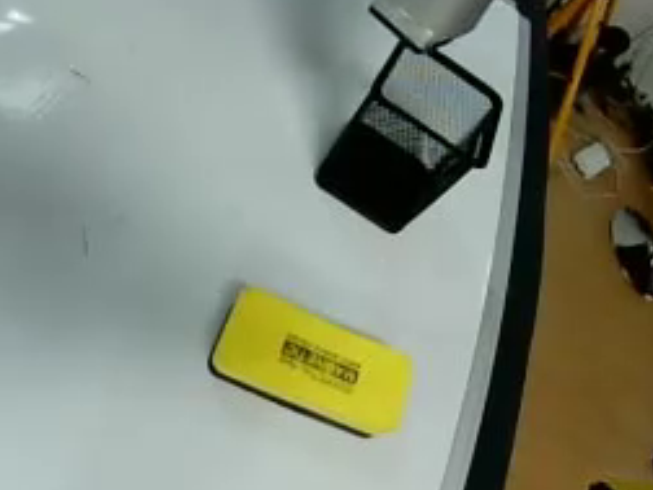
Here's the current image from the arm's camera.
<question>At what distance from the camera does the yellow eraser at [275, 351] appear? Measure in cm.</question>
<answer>28.8 cm.</answer>
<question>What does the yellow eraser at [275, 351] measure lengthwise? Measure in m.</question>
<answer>0.108 m.</answer>
